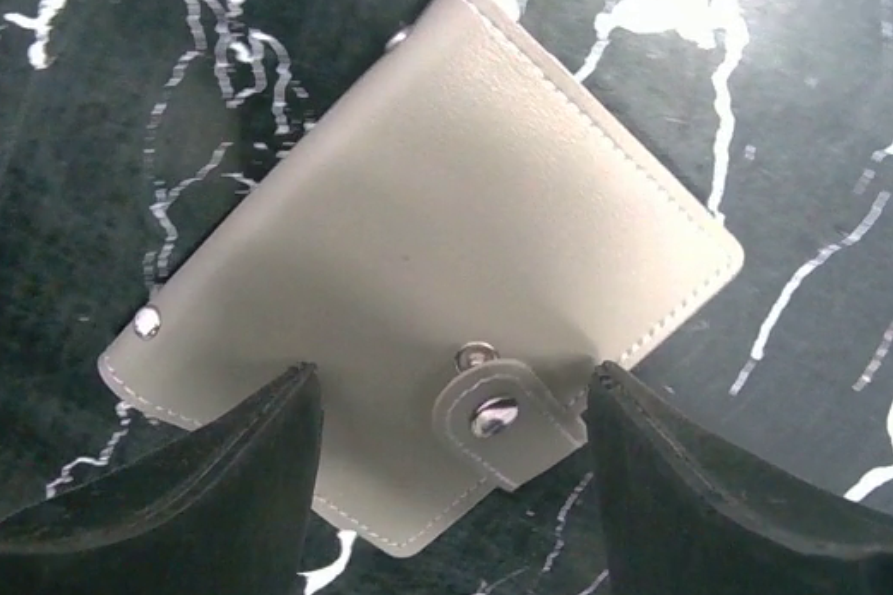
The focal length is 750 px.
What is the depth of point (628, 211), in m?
0.14
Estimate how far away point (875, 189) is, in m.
0.15
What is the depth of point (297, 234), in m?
0.14
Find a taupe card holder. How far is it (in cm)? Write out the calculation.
Location: (468, 249)
Edges: (274, 168), (571, 450)
Apparent size = sqrt((571 - 274)^2 + (450 - 168)^2) = 410 px
Actual size: about 8.8 cm
Depth = focal length * actual size / apparent size = 750 * 8.8 / 410 = 16.1 cm
